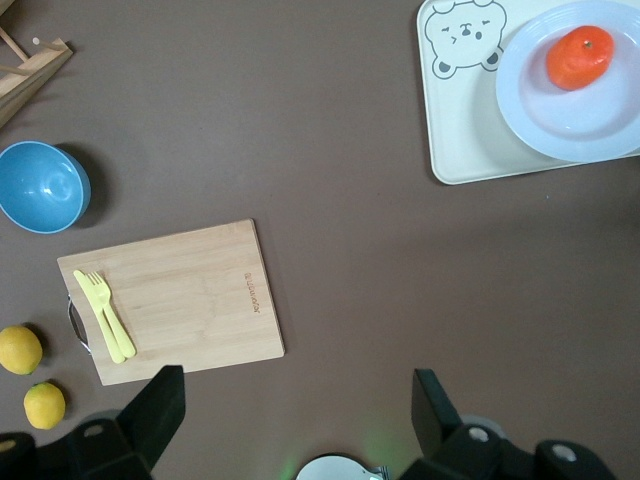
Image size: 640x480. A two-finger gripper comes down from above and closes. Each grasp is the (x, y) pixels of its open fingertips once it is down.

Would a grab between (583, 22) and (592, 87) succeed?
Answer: Yes

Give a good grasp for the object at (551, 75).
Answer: [[568, 26], [583, 91]]

